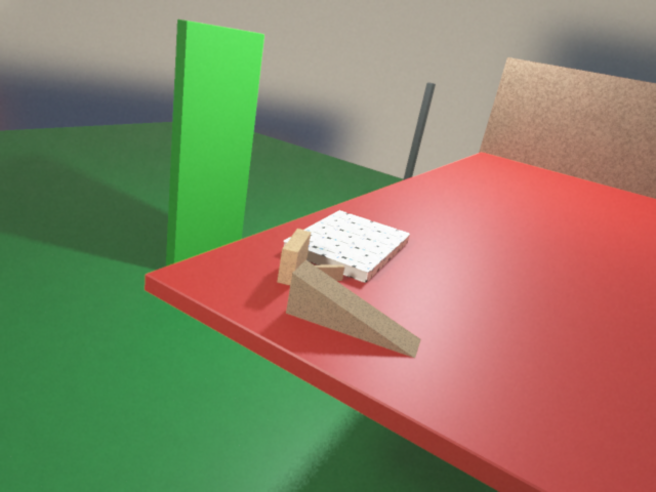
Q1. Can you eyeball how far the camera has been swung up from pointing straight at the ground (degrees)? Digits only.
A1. 67

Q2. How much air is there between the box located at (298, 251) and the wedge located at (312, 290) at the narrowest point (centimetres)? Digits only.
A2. 3.6

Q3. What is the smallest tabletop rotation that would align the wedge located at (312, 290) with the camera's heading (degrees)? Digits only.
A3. 75

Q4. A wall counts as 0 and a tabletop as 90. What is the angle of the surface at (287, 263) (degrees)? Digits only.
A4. 0

